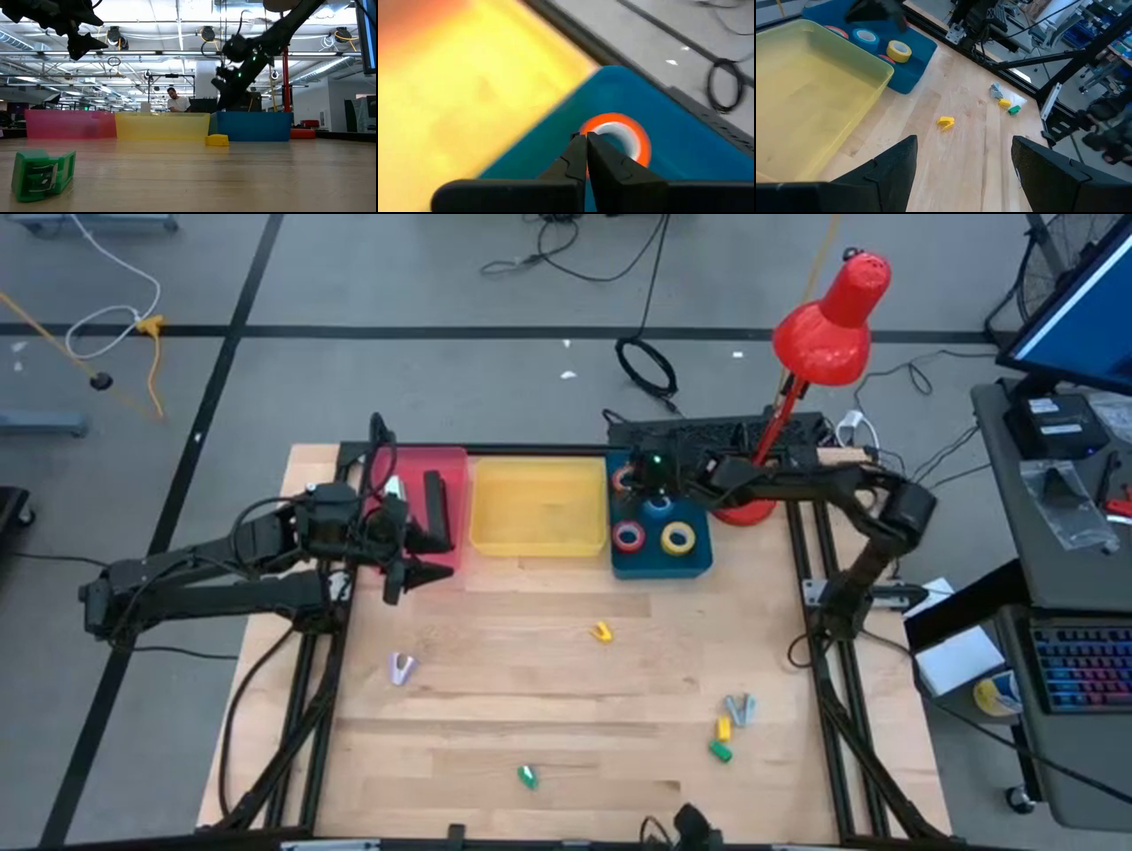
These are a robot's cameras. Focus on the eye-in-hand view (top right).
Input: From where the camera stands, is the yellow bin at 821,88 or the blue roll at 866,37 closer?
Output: the yellow bin
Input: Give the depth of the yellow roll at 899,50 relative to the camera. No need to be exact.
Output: 49 cm
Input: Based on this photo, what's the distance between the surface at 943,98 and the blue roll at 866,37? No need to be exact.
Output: 24 cm
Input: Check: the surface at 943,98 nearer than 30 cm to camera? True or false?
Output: false
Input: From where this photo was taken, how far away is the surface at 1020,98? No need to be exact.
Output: 71 cm
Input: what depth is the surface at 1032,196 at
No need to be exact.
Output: 9 cm
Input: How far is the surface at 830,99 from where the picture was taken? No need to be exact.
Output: 34 cm
